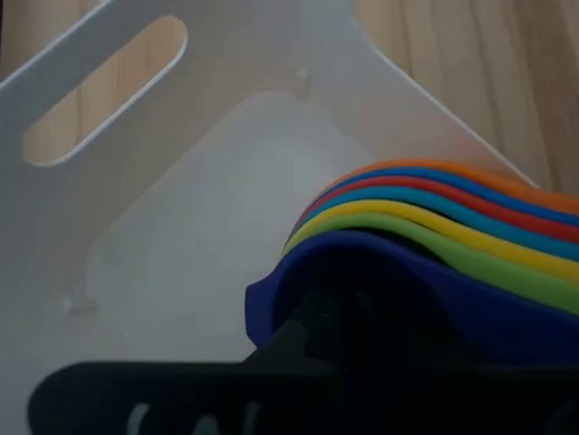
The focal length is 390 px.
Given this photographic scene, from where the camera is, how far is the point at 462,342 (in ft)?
0.212

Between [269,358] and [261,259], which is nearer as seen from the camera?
[269,358]

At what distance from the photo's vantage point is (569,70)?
185 millimetres

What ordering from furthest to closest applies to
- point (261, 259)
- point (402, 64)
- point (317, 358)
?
point (402, 64) → point (261, 259) → point (317, 358)

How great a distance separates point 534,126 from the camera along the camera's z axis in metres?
0.178

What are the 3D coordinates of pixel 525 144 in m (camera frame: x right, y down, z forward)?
(0.111, -0.034, 0.176)

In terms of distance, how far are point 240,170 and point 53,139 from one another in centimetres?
7.7

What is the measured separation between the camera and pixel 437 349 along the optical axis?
6.2 cm

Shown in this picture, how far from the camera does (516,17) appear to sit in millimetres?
190

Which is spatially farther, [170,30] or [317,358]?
[170,30]

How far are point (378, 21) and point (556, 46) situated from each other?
92 millimetres

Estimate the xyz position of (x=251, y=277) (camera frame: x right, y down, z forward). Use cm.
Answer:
(-1.5, 2.4, 16.1)

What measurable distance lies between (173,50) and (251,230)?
0.285ft

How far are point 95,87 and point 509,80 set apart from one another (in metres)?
0.190

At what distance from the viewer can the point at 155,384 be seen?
1.39 inches

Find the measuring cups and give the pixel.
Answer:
[471,253]

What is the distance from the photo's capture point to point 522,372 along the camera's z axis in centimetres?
3.4

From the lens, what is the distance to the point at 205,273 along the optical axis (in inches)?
6.41
